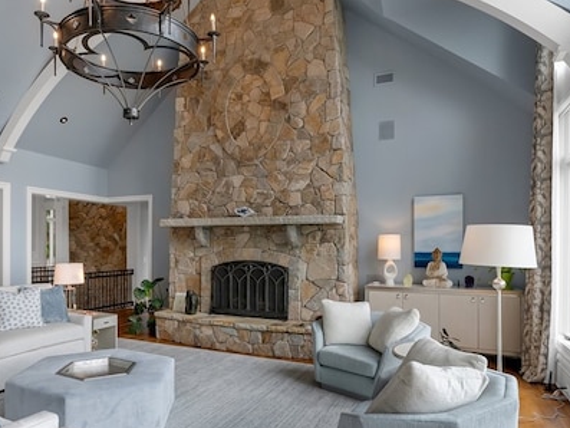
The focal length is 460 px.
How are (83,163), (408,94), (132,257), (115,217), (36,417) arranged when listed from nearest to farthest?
1. (36,417)
2. (408,94)
3. (83,163)
4. (132,257)
5. (115,217)

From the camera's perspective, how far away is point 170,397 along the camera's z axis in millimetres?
3653

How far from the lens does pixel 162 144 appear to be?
25.9 feet

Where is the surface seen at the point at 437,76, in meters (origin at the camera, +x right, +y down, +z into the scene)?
(1.93, -1.77, 6.36)

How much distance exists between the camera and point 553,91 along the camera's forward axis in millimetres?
4887

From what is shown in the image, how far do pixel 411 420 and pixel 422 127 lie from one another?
4.89 m

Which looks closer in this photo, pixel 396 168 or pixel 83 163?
pixel 396 168

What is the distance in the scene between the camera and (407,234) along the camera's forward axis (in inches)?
253

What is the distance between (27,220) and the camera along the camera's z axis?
21.3 ft

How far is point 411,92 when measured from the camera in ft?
21.2

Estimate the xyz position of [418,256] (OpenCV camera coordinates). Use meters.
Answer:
(1.72, 0.57, 6.29)

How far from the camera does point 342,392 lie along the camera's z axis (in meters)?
4.33

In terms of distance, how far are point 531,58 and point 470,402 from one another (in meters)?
4.43

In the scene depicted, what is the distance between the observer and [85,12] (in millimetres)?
2579

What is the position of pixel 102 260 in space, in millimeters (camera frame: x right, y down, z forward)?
(-4599, 1176, 10913)

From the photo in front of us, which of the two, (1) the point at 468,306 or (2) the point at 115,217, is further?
(2) the point at 115,217

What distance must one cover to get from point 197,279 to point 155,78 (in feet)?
12.9

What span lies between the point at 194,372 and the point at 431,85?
15.5ft

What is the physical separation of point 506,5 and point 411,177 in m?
2.84

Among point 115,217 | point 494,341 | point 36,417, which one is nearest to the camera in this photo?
point 36,417

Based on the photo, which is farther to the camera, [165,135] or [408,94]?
[165,135]

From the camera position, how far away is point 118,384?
123 inches

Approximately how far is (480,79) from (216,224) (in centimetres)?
380
